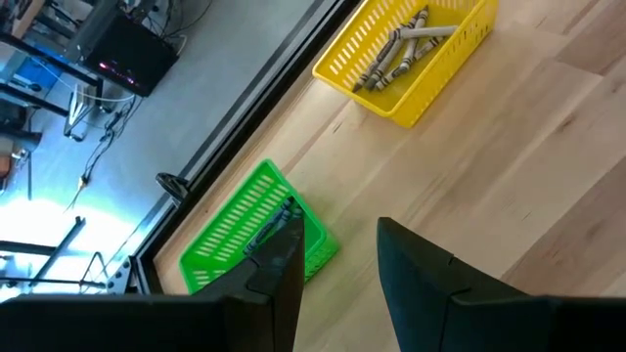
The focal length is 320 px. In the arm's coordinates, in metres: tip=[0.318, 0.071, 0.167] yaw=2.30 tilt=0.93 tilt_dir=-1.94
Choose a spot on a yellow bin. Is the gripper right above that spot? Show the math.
Yellow bin: at (401, 102)
Going straight down, the gripper lands at: (447, 286)
Error right in the picture ≈ 0.000 m
Error up in the picture ≈ 0.137 m
Picture right, in the arm's axes = (cos(yaw), sin(yaw)) = (cos(2.30), sin(2.30)) = (-0.666, 0.746)
Picture up, in the arm's axes = (-sin(yaw), cos(yaw)) = (-0.746, -0.666)
Move = error right × picture right + error up × picture up = 0.000 × (-0.666, 0.746) + 0.137 × (-0.746, -0.666) = (-0.102, -0.091) m
Target = tip + move = (0.318, 0.071) + (-0.102, -0.091) = (0.216, -0.020) m
Distance to move = √((-0.102)² + (-0.091)²) = 0.137 m
Lined up (within 0.02 m)? 0.137 ≥ 0.02, so no
